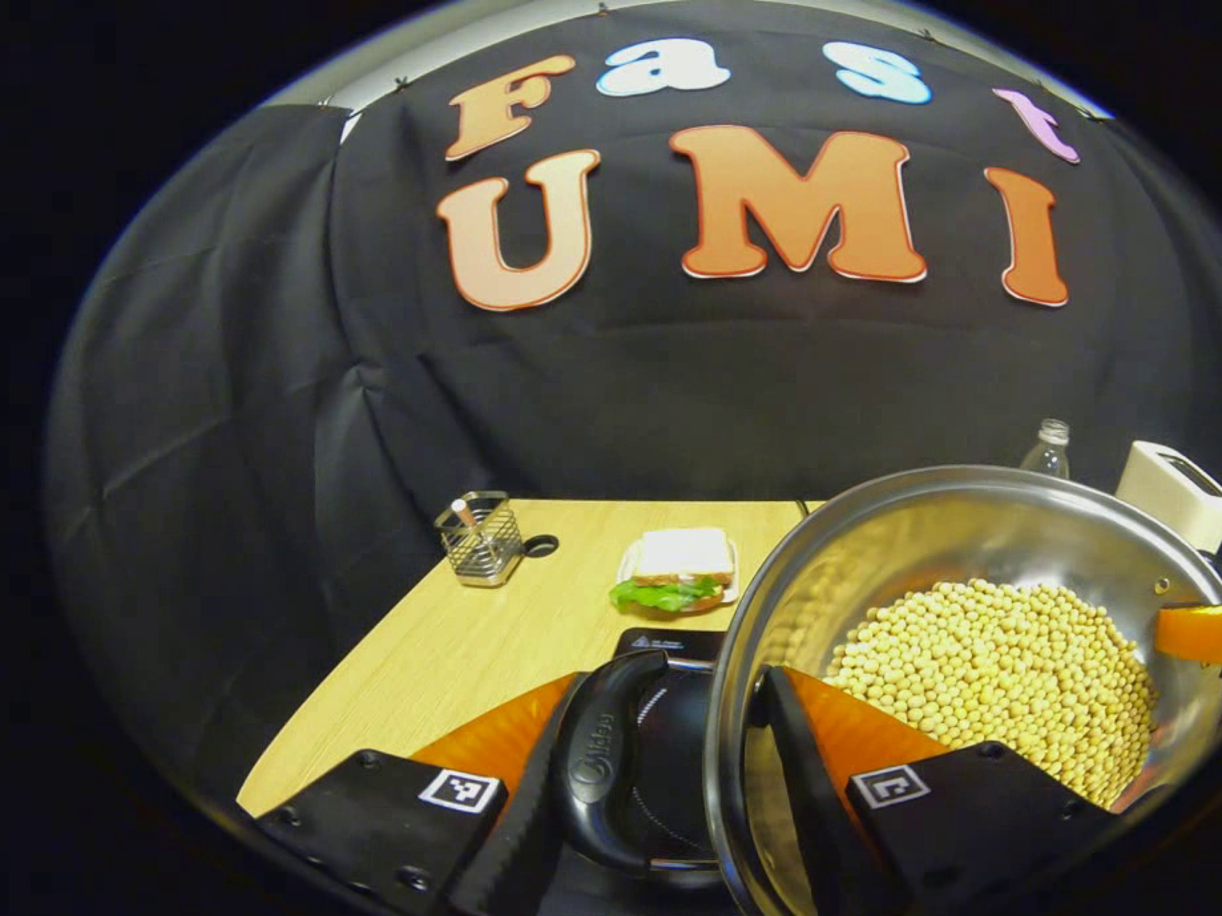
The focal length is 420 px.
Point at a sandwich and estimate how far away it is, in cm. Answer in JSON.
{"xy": [684, 569], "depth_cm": 45.5}
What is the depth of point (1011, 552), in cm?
19.1
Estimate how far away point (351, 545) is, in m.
0.629
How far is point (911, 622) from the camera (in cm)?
18.6
